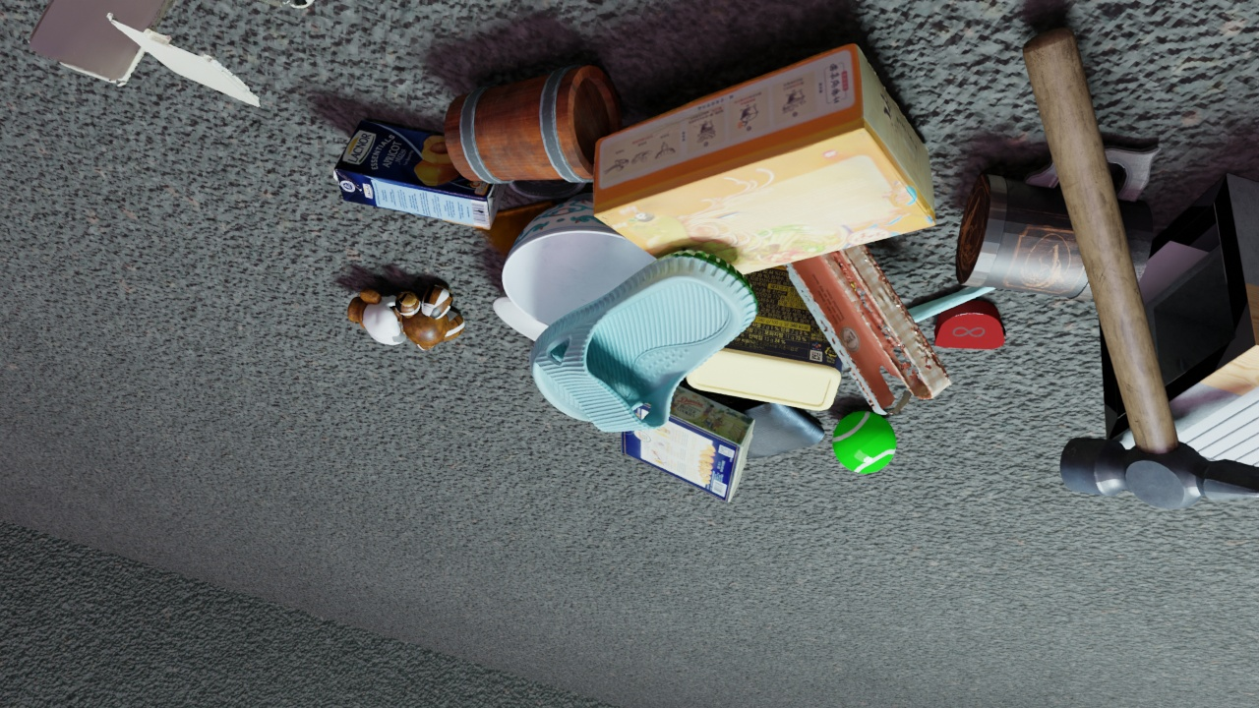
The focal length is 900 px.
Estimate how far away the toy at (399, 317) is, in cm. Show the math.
Opposite edges: (347, 319), (460, 311)
Actual size ~ 12.0 cm
Apparent size = sqrt((460 - 347)**2 + (319 - 311)**2) = 113 px
Distance = focal length * actual size / apparent size = 900 * 12.0 / 113 = 95.6 cm
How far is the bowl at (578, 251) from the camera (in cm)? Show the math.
Opposite edges: (510, 300), (613, 229)
Actual size ~ 10.4 cm
Apparent size = sqrt((613 - 510)**2 + (300 - 229)**2) = 125 px
Distance = focal length * actual size / apparent size = 900 * 10.4 / 125 = 74.9 cm
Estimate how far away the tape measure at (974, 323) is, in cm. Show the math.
Opposite edges: (934, 330), (1004, 330)
Actual size ~ 6.1 cm
Apparent size = 1004 - 934 = 70 px
Distance = focal length * actual size / apparent size = 900 * 6.1 / 70 = 78.4 cm
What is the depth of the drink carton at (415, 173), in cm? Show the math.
Opposite edges: (338, 160), (497, 193)
Actual size ~ 13.4 cm
Apparent size = sqrt((497 - 338)**2 + (193 - 160)**2) = 162 px
Distance = focal length * actual size / apparent size = 900 * 13.4 / 162 = 74.4 cm
